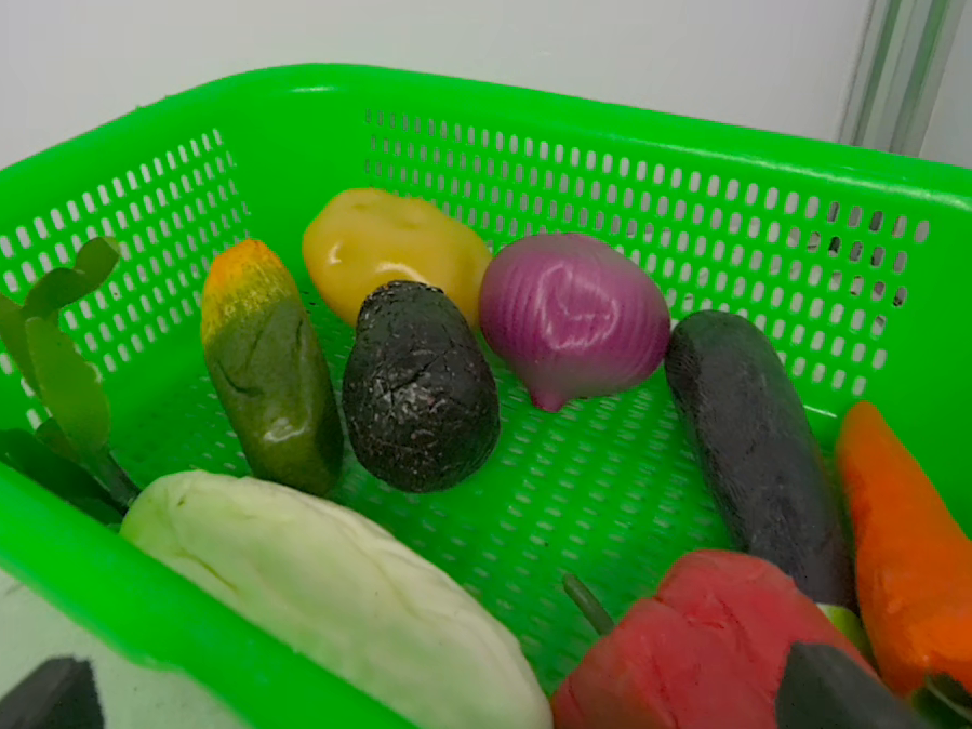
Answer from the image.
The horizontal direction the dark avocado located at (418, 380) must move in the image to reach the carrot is right.
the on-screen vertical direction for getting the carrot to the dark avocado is up
